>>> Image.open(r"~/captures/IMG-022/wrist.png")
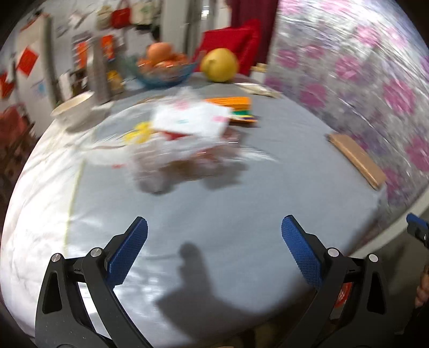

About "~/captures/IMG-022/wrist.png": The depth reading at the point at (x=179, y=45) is one hundred seventy-four centimetres.
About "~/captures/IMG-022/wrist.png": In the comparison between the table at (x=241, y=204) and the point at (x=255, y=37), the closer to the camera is the table at (x=241, y=204).
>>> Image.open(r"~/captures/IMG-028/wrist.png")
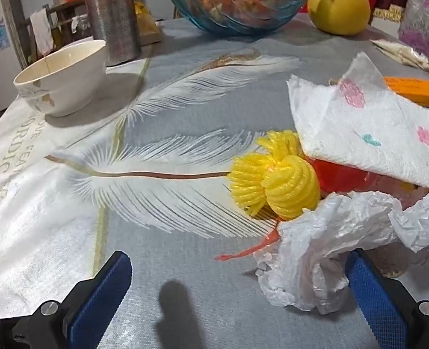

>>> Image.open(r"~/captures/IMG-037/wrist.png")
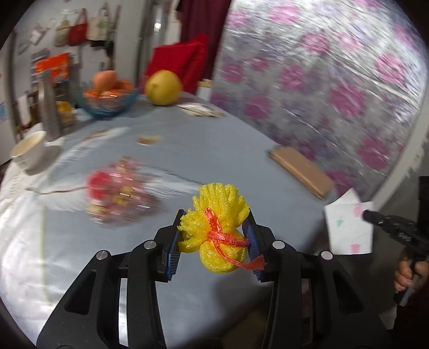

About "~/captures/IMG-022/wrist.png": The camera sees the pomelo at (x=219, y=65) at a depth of forty-seven centimetres.
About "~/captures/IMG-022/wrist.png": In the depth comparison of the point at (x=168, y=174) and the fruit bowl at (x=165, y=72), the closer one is the point at (x=168, y=174).
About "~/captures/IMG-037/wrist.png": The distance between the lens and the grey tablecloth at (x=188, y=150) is thirty-five centimetres.
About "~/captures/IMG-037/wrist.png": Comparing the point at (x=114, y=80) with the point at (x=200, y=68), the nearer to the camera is the point at (x=114, y=80).
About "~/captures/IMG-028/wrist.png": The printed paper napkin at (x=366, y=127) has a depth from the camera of fourteen centimetres.
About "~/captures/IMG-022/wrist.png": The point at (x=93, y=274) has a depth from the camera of five centimetres.
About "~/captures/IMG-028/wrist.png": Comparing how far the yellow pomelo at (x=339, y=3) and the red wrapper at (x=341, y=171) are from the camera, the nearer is the red wrapper.
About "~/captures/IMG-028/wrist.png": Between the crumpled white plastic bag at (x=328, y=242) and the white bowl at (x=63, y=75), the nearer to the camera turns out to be the crumpled white plastic bag.
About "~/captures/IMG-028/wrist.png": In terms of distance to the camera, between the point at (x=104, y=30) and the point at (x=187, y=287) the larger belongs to the point at (x=104, y=30).
